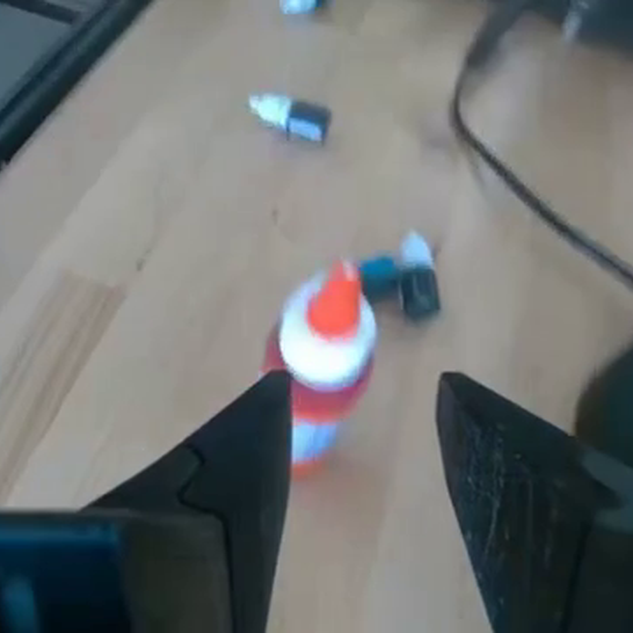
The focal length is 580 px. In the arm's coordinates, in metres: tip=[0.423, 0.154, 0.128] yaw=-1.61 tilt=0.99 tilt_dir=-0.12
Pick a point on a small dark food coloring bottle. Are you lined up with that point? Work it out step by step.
Small dark food coloring bottle: at (301, 116)
Spot straight below the gripper: (298, 567)
Offset right in the image ≈ -0.006 m
Offset up in the image ≈ 0.241 m
Image right, in the arm's axes = (cos(yaw), sin(yaw)) = (cos(-1.61), sin(-1.61)) = (-0.039, -0.999)
Image up, in the arm's axes = (-sin(yaw), cos(yaw)) = (0.999, -0.039)
Move = offset right × image right + offset up × image up = -0.006 × (-0.039, -0.999) + 0.241 × (0.999, -0.039) = (0.241, -0.003) m
Target = tip + move = (0.423, 0.154) + (0.241, -0.003) = (0.664, 0.151) m
Length of the move = √(0.241² + (-0.003)²) = 0.241 m
Lined up (within 0.02 m)? 0.241 ≥ 0.02, so no
